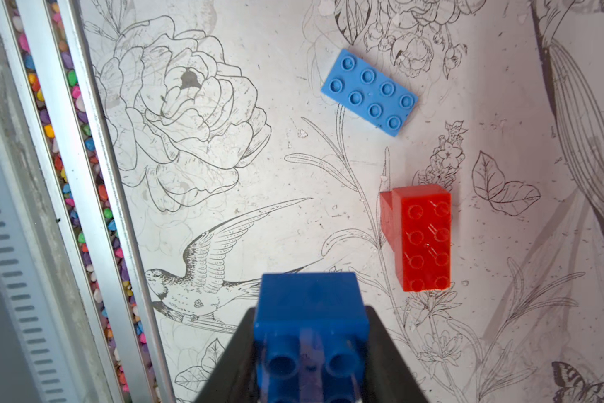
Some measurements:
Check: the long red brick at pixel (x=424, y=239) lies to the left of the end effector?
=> No
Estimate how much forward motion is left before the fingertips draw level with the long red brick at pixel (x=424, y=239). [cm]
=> Roughly 7.8 cm ahead of the tips.
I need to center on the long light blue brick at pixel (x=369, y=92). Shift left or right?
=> My answer: right.
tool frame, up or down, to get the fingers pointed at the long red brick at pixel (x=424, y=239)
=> For pointing at the long red brick at pixel (x=424, y=239), the required vertical shift in the gripper frame is down.
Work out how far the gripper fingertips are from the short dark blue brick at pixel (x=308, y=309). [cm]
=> It measures 1.9 cm.
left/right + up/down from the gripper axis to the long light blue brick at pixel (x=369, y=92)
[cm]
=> To center the long light blue brick at pixel (x=369, y=92) on the tool axis, the gripper moves 4.1 cm right and 4.2 cm up.
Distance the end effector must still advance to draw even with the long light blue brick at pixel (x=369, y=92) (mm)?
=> The long light blue brick at pixel (x=369, y=92): 136 mm.
